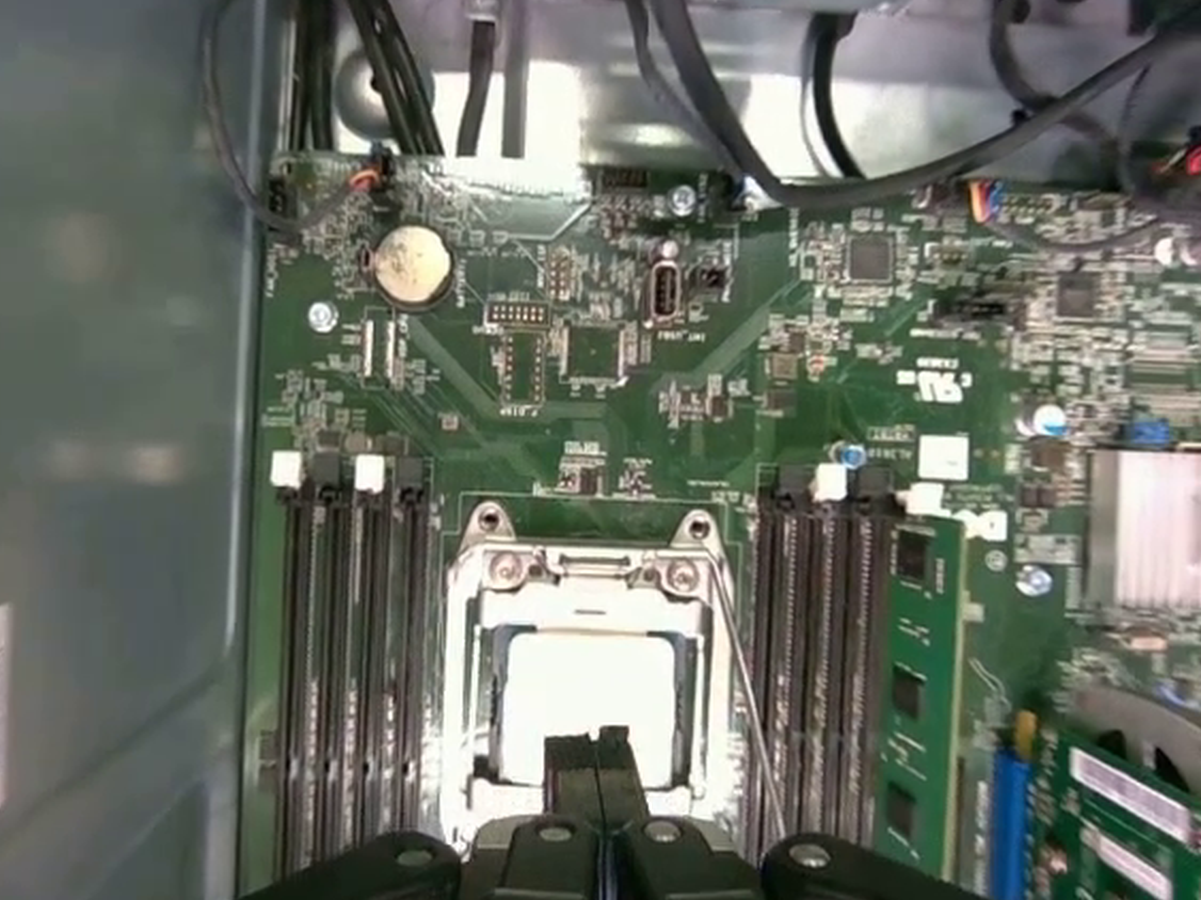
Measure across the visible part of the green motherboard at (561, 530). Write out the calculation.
True span ≈ 22.7 cm
Endpoints: (255, 521), (1110, 547)
Span in the image = sqrt((1110 - 255)^2 + (547 - 521)^2) = 855 px
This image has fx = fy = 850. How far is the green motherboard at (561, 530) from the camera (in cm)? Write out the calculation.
Depth = focal length * true span / span in the image = 850 * 22.7 / 855 = 22.6 cm
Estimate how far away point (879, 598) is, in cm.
22.1
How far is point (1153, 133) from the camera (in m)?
0.24
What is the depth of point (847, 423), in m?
0.23
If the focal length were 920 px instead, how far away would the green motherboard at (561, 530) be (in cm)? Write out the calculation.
Depth = focal length * true span / span in the image = 920 * 22.7 / 855 = 24.4 cm
